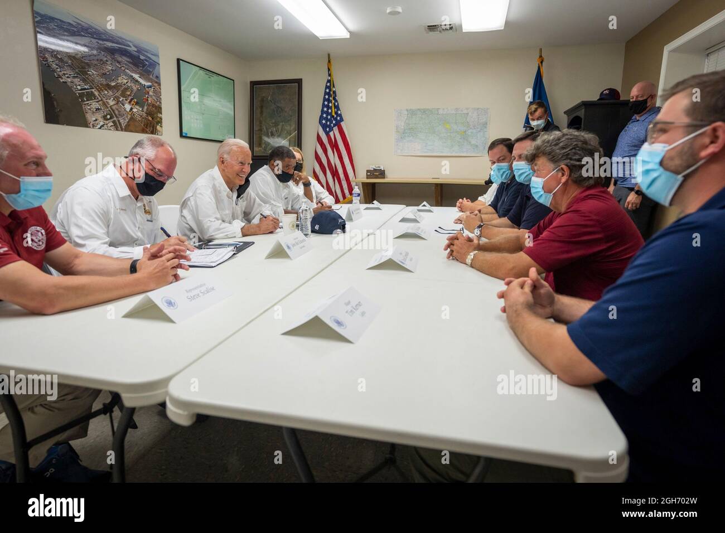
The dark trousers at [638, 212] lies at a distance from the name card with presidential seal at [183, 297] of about 125.9 in.
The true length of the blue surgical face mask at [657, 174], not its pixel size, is 6.7 in.
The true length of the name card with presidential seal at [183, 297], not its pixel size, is 10.1 in.
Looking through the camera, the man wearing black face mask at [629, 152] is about 131.1 in away.
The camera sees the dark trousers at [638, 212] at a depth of 130.1 in.
